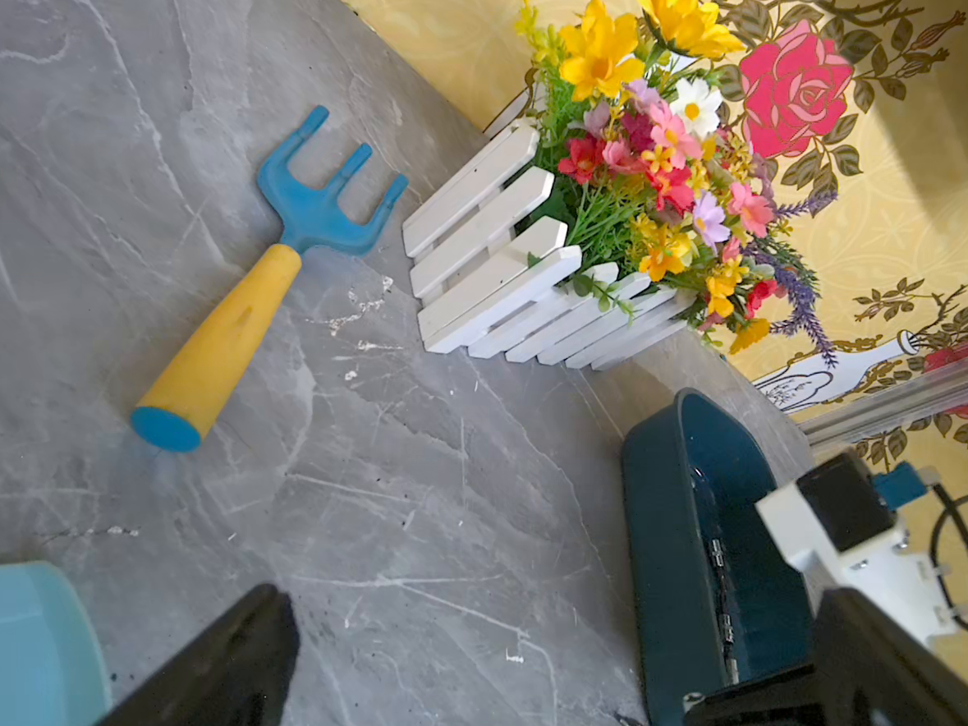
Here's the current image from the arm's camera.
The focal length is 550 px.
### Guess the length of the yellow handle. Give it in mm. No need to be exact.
99

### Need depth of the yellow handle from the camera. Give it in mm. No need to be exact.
199

